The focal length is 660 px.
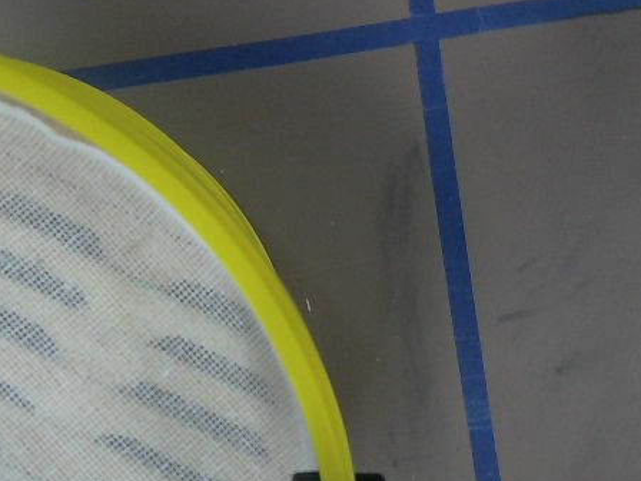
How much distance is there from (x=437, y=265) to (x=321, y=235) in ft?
0.157

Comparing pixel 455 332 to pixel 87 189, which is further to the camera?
pixel 455 332

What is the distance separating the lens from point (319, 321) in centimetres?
26.3

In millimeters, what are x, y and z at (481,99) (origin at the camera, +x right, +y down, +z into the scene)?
(64, -56, 267)

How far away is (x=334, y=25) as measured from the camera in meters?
0.263

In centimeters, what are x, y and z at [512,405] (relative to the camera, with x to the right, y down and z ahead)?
(7.8, 6.7, 26.8)

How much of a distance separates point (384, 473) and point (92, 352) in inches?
5.79

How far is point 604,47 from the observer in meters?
0.270

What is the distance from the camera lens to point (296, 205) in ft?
0.859

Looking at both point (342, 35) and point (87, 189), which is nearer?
point (87, 189)

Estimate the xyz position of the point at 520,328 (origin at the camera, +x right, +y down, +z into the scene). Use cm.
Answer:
(8.0, 3.6, 26.9)

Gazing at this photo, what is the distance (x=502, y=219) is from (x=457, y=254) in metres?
0.023

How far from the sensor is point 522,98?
0.268 metres

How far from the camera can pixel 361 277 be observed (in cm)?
26.4

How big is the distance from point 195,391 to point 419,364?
0.127 m

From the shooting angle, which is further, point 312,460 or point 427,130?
point 427,130

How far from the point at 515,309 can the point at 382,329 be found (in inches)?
2.14

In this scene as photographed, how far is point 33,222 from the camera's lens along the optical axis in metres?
0.155

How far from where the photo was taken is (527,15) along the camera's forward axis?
0.879 feet

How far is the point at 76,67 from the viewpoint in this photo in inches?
10.06

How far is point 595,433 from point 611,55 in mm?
152
